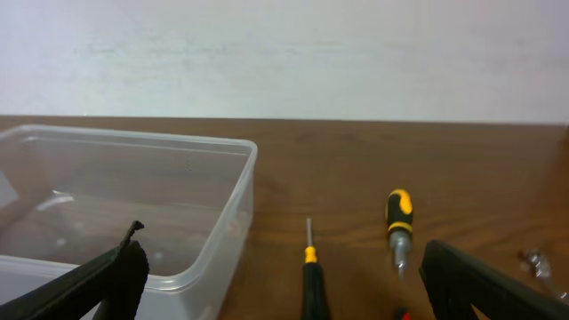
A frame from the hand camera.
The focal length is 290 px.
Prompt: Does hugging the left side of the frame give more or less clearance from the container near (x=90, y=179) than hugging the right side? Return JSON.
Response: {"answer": "less"}

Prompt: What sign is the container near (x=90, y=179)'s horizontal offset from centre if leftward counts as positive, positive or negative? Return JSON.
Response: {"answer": "positive"}

